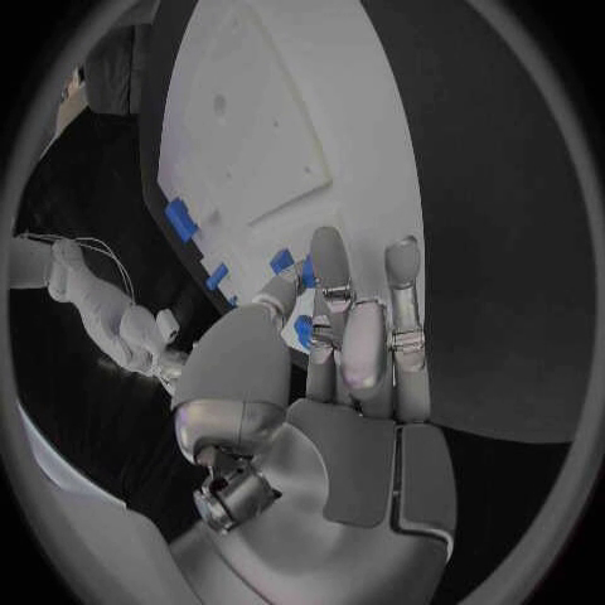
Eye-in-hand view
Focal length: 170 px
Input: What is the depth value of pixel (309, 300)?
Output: Pixel (309, 300) sits about 22.1 cm away.
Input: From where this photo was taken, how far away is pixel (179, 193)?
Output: Around 22.0 cm.
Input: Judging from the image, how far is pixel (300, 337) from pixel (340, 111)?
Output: ~22.9 cm
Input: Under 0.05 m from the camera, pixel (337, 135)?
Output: no
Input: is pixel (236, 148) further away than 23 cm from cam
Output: no
